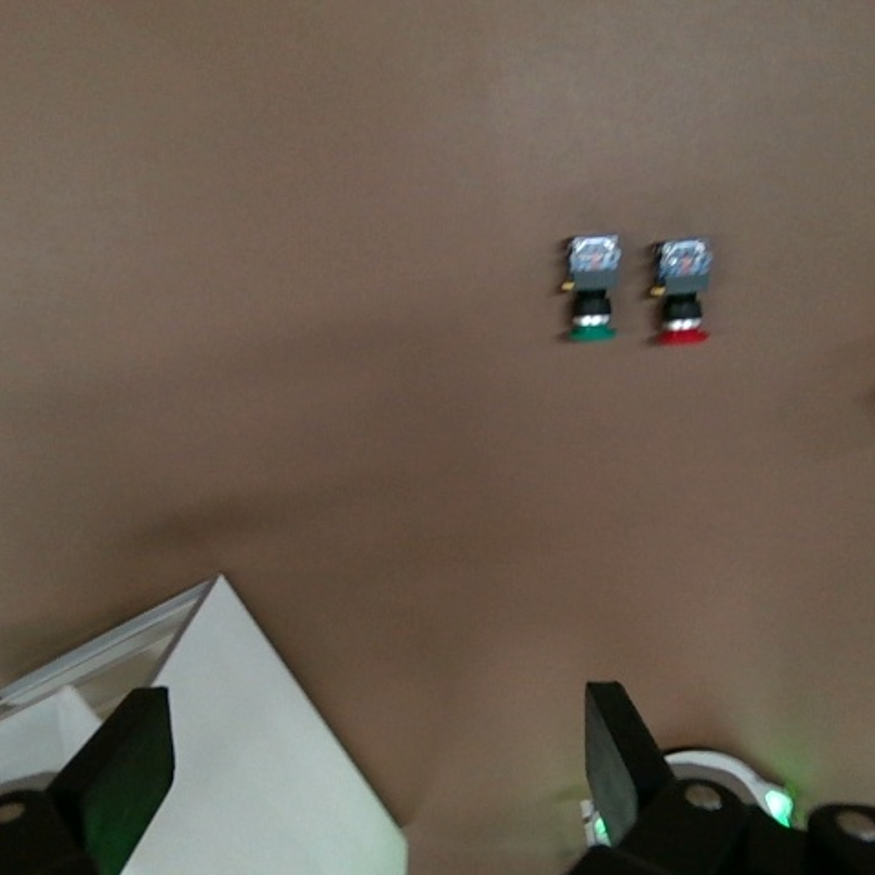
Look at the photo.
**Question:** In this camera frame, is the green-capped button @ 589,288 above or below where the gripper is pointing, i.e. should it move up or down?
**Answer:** Up

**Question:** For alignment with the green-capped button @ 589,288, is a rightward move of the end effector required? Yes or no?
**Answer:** Yes

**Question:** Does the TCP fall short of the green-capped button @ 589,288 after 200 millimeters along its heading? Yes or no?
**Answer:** Yes

